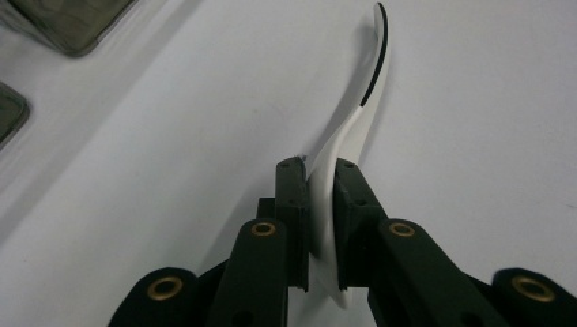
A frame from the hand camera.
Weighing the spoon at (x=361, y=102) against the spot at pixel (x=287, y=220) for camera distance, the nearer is the spot at pixel (x=287, y=220).
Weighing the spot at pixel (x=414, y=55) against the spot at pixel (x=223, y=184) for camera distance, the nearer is the spot at pixel (x=223, y=184).
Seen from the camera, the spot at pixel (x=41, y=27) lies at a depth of 5.0 inches.
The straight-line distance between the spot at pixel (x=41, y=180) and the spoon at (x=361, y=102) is 5.7 inches.
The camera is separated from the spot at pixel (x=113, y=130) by 5.3 inches.
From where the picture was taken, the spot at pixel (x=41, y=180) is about 5.0 inches away.
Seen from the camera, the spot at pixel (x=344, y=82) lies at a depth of 5.6 inches.
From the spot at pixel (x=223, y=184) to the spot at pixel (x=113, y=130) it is 2.3 inches.
